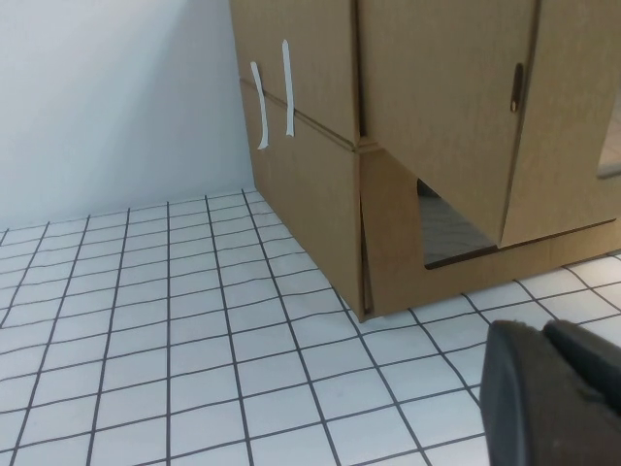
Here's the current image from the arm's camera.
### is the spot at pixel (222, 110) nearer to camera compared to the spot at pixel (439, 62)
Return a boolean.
False

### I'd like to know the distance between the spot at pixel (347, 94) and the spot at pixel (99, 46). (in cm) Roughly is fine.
Approximately 36 cm

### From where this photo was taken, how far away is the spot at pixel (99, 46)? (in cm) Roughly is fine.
Approximately 63 cm

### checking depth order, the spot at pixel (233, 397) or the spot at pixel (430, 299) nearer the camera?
The spot at pixel (233, 397)

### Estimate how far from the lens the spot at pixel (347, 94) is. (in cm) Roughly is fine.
Approximately 39 cm

